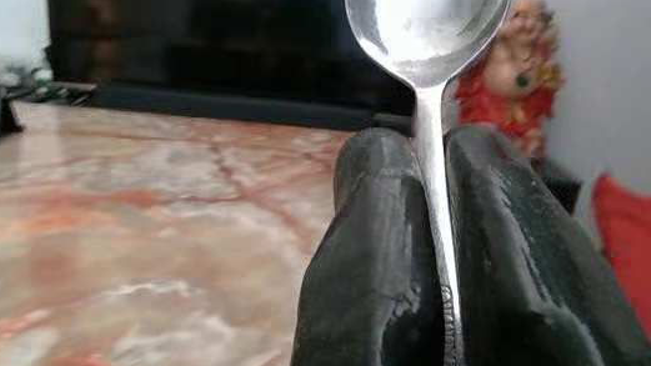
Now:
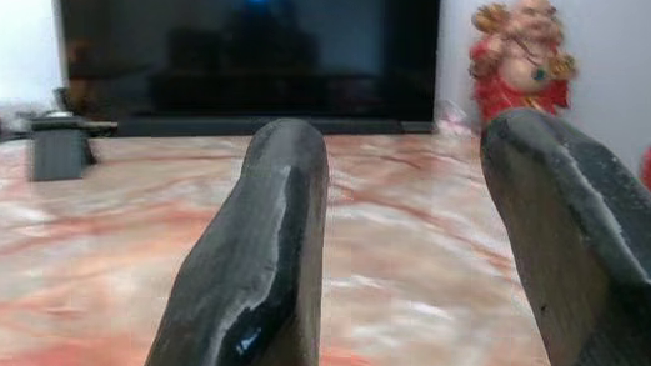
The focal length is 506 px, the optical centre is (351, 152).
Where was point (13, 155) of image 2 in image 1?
out of view
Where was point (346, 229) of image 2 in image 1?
[206, 229]
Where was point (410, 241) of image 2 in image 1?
[261, 250]
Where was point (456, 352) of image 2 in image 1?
out of view
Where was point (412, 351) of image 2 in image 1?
out of view
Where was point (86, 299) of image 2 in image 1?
out of view
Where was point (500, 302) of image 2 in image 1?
hidden
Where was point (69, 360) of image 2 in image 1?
out of view
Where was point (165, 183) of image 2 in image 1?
[73, 160]
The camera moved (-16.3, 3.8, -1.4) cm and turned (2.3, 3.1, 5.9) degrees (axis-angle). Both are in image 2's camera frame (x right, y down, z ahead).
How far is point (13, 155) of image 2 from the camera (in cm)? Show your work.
Same point in image 1: out of view, so can't triangulate
Depth by eye ≈ 79.1 cm
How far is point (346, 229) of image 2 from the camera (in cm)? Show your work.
Same point in image 1: (206, 229)
Lens distortion: small
With the camera's turn undone = (206, 229) rotated by (-2.3, -3.1, -5.9) degrees = (185, 268)
Parallax in x = 185 − 346 = -161 px
Pixels from centre = 185 − 351 = -166 px
Depth = (focal length × move right − pixels from centre × move ahead) / parallax = (506 × (-16.3) − (-166) × (-1.4)) / (-161) = (-8247.8 − 232.4) / (-161) = -8480.2 / (-161) = 52.7 cm
